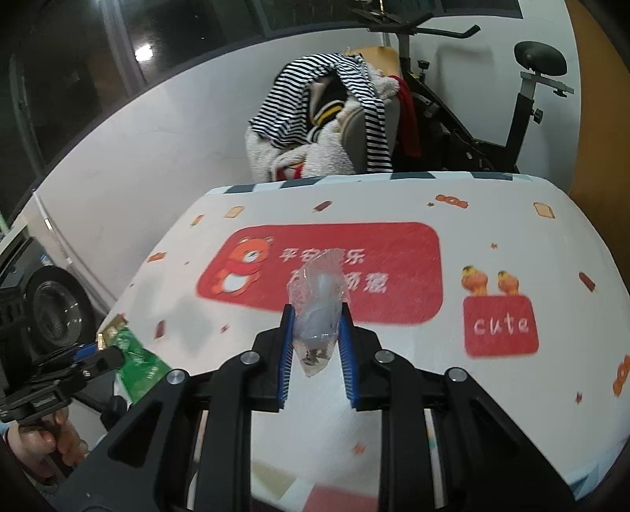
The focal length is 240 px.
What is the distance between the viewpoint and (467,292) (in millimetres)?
238

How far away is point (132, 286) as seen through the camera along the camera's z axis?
0.443 meters

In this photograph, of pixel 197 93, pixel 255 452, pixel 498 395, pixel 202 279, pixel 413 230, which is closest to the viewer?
pixel 498 395

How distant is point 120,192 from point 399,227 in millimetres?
1172

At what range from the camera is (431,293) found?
25.4 centimetres

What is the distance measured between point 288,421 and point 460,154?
2.941ft

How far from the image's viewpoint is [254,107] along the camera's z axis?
0.962 meters

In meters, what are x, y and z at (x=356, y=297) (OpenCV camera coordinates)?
(0.048, 0.053, 0.283)

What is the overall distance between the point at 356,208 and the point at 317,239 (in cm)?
9.6

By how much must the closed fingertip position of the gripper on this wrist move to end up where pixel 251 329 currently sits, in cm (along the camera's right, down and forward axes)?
(-8.3, 6.1, 15.8)

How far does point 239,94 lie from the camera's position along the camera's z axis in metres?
0.898

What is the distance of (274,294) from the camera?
322 mm

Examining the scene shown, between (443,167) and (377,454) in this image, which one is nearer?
(377,454)

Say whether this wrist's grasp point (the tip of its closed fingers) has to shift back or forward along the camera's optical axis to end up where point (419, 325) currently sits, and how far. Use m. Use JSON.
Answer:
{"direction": "forward", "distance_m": 0.102}

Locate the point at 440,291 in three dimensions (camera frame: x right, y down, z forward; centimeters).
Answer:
(14.4, 4.5, 25.2)

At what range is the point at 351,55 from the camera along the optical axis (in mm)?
673

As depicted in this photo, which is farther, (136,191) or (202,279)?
(136,191)

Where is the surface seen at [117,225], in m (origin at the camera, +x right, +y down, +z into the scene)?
(-0.972, -0.132, 0.892)

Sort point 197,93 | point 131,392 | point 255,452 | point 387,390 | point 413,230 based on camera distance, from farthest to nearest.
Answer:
1. point 197,93
2. point 413,230
3. point 255,452
4. point 131,392
5. point 387,390

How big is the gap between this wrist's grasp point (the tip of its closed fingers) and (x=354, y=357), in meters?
0.050

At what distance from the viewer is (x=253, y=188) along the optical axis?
2.029 feet

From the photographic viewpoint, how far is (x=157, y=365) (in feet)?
0.474

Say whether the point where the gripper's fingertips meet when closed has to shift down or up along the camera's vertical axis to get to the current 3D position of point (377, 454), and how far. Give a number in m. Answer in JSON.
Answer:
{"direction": "down", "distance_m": 0.136}

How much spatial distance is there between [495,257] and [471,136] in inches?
28.38

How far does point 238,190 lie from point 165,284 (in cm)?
33.7

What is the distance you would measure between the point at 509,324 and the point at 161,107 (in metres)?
1.265
